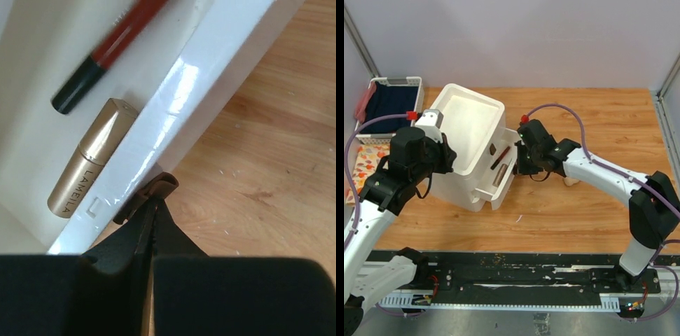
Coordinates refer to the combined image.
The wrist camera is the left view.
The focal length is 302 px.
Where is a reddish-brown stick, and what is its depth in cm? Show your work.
Location: (114, 42)
Edge pixels: (99, 44), (116, 59)
Size in pixels = sqrt((116 - 99)^2 + (59 - 44)^2) = 23 px
Physical size: about 1.2 cm
Depth = focal length * physical size / size in pixels = 302 * 1.2 / 23 = 15.8 cm
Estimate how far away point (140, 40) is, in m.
0.164
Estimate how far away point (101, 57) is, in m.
0.167
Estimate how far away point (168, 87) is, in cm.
10.5
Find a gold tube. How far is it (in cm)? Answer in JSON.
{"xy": [86, 157], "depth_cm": 16.0}
